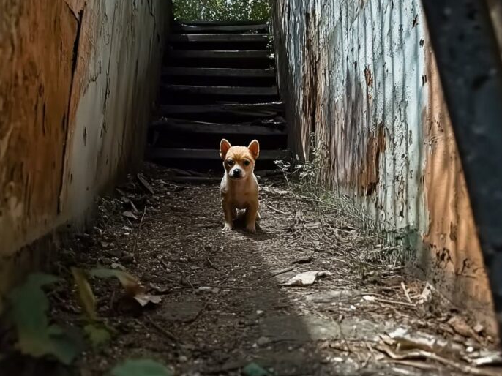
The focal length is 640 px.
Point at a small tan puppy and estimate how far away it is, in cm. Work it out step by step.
Pixel: (239, 183)
Opposite edges: (238, 146), (247, 230)
Apparent size = √((247 − 238)² + (230 − 146)²) = 84 px
Physical size ≈ 33.1 cm
Distance = focal length × physical size / apparent size = 640 × 33.1 / 84 = 252.2 cm
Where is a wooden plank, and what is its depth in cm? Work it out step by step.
Pixel: (210, 153)
Opposite edges: (146, 153), (289, 155)
Apparent size = √((289 − 146)² + (155 − 153)²) = 143 px
Physical size ≈ 80.5 cm
Distance = focal length × physical size / apparent size = 640 × 80.5 / 143 = 360.3 cm
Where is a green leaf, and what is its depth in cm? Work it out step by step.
Pixel: (39, 321)
Opposite edges: (22, 284), (64, 363)
Apparent size = √((64 − 22)² + (363 − 284)²) = 89 px
Physical size ≈ 15.2 cm
Distance = focal length × physical size / apparent size = 640 × 15.2 / 89 = 109.3 cm
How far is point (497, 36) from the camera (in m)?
0.935
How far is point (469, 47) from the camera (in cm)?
92.5
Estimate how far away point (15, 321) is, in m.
1.072
